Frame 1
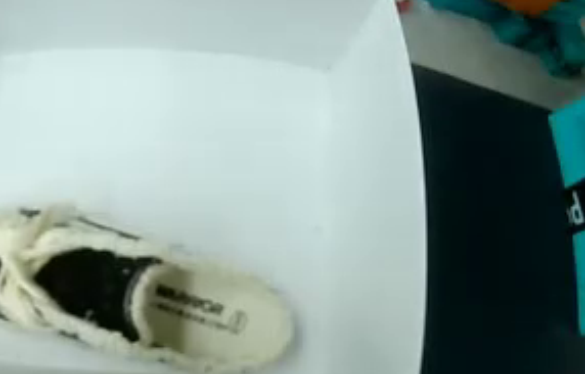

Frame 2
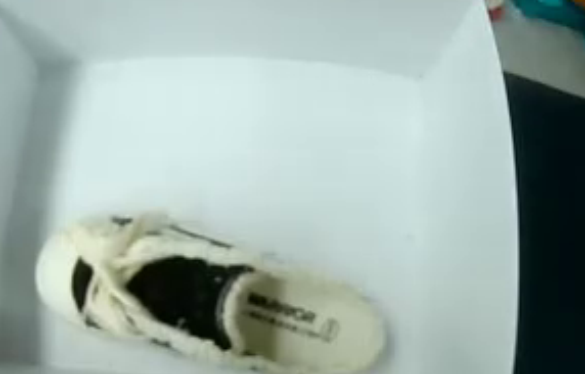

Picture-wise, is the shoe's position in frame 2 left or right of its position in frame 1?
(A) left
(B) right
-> (B)
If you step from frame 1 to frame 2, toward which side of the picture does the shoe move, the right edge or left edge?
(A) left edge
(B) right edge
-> (B)
